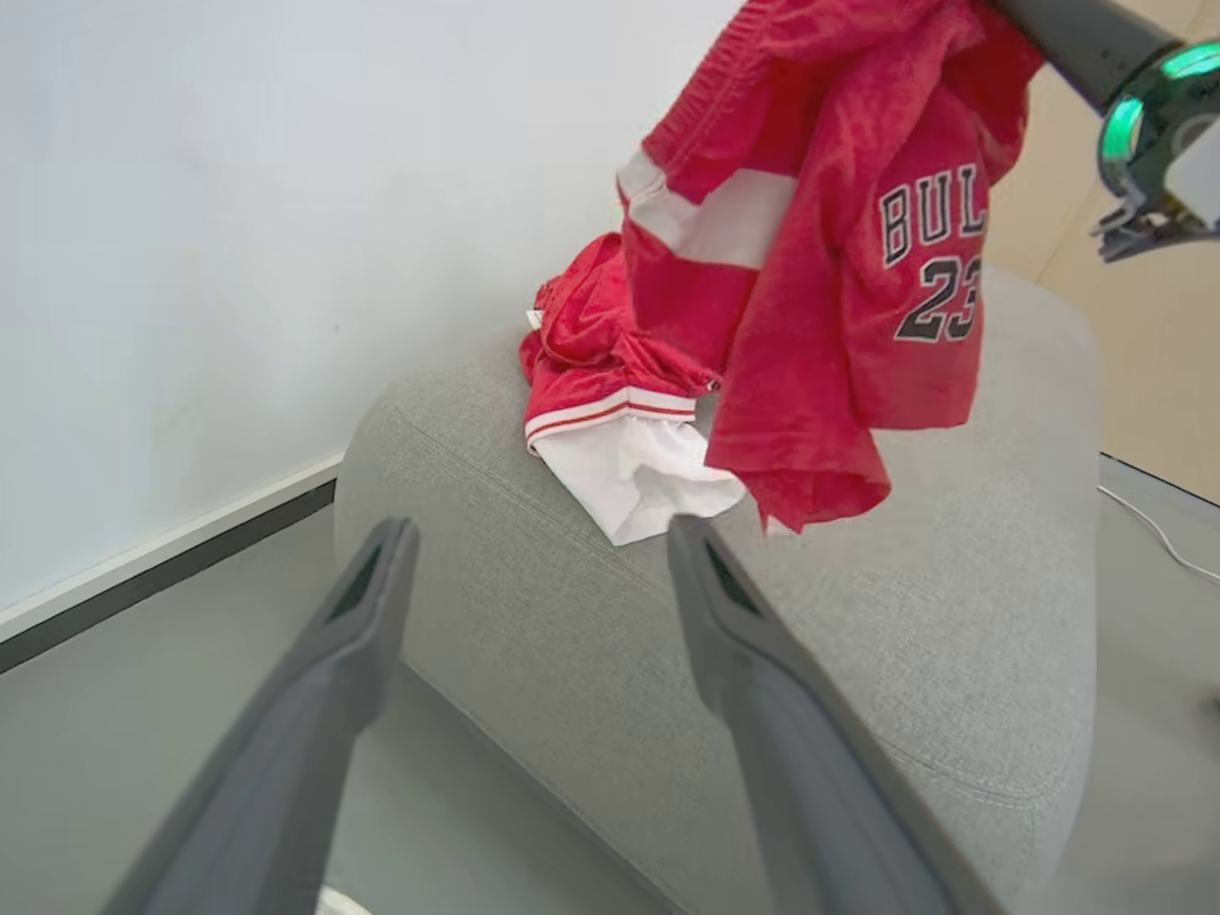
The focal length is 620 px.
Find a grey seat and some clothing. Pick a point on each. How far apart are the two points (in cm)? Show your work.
Grey seat: at (920, 610), depth ≈ 36.8 cm
Clothing: at (831, 253), depth ≈ 23.7 cm
Difference in the image plane ≈ 20.4 cm
Depth difference = 36.8 − 23.7 = 13.1 cm
Distance = √(difference in the image plane² + depth difference²) = √(20.4² + 13.1²) = 24.2 cm
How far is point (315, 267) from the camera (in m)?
0.650
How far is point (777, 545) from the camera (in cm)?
39.1
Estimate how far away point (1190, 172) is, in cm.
17.6
